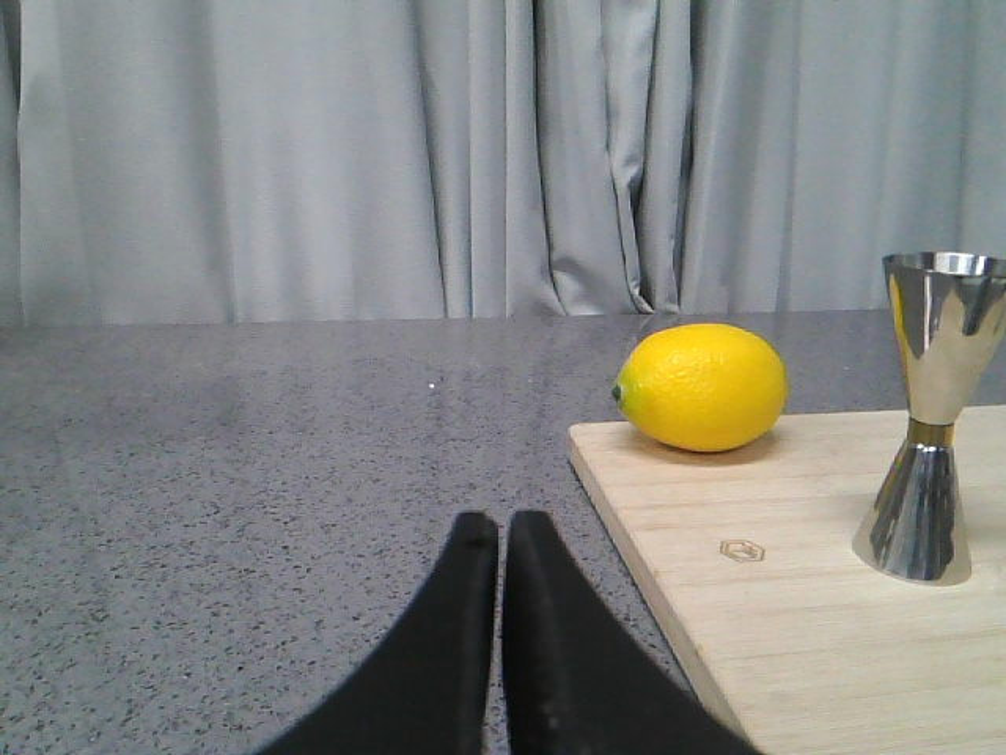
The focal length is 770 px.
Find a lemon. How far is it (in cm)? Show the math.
Pixel: (701, 387)
Edges: (615, 387), (788, 387)
Size in the image = 788 - 615 = 173 px
Real size ~ 8.5 cm
Distance = focal length * real size / size in the image = 770 * 8.5 / 173 = 37.8 cm
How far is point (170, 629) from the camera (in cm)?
28.9
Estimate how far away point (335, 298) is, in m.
0.733
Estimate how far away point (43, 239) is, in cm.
67.7
